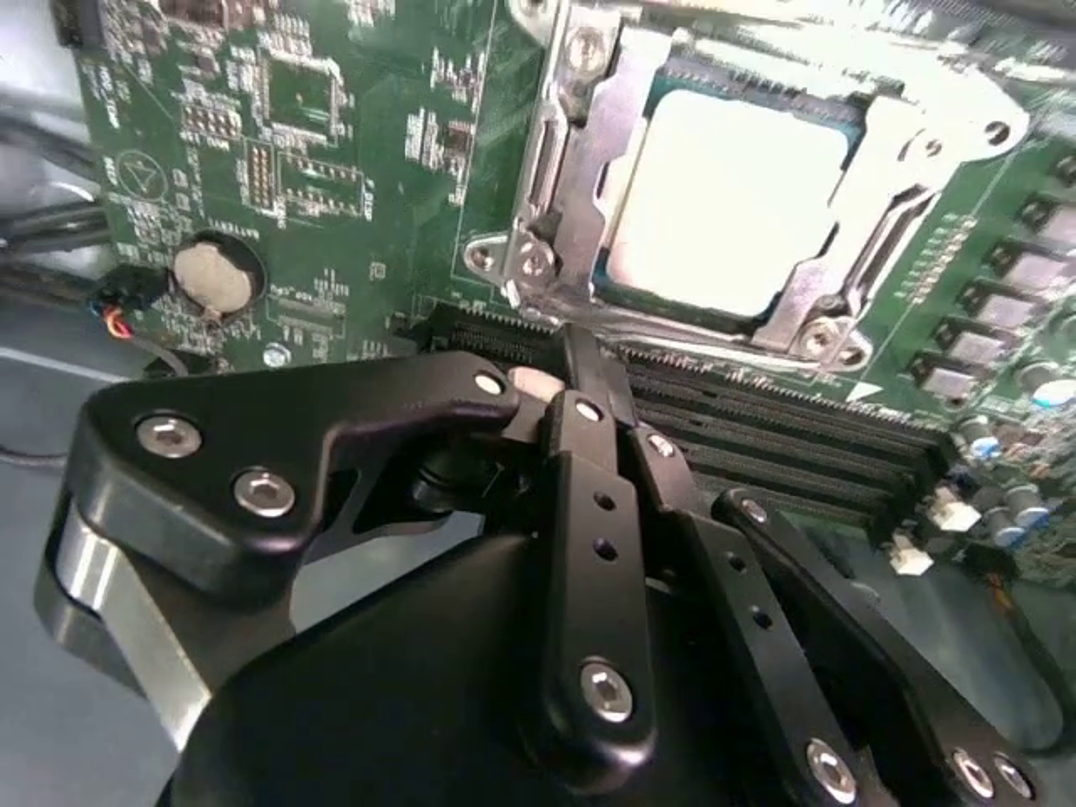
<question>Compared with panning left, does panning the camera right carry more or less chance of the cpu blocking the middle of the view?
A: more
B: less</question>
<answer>A</answer>
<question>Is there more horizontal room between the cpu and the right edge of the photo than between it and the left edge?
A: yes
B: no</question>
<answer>B</answer>
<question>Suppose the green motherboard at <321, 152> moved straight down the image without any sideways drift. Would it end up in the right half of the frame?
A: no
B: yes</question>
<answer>A</answer>
